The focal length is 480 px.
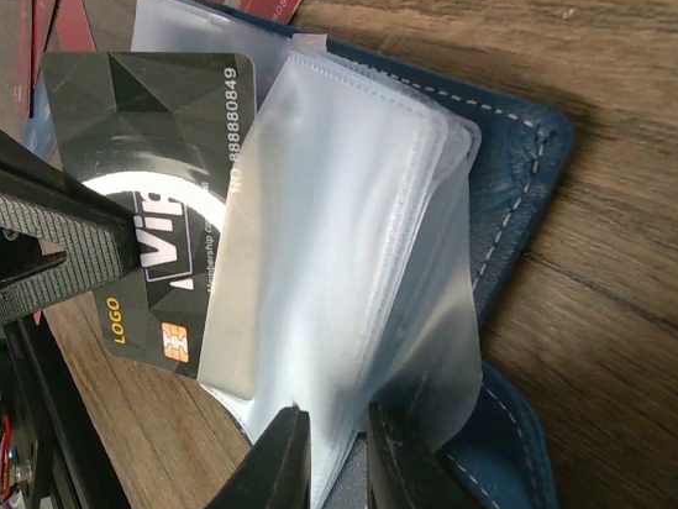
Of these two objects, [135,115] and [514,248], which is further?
[135,115]

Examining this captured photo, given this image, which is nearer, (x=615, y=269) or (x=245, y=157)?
(x=615, y=269)

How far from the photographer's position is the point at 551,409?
76 millimetres

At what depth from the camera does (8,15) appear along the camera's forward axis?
37.7cm

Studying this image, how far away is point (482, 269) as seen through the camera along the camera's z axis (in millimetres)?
81

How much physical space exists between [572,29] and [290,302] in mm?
70

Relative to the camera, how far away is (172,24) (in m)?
0.132

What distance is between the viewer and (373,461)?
7.9 centimetres

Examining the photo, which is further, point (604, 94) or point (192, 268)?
point (192, 268)

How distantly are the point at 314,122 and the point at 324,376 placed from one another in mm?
50

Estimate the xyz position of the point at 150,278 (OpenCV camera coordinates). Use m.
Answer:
(-0.051, 0.006, 0.129)

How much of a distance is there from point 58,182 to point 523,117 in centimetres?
11.4

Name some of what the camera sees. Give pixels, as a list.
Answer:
- clear plastic sleeve [346, 237]

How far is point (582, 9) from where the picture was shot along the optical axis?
0.237 feet

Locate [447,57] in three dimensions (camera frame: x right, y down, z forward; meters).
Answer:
(0.020, -0.036, 0.089)

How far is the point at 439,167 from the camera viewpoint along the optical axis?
77 millimetres

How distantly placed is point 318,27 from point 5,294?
0.349ft

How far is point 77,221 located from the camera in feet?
0.384
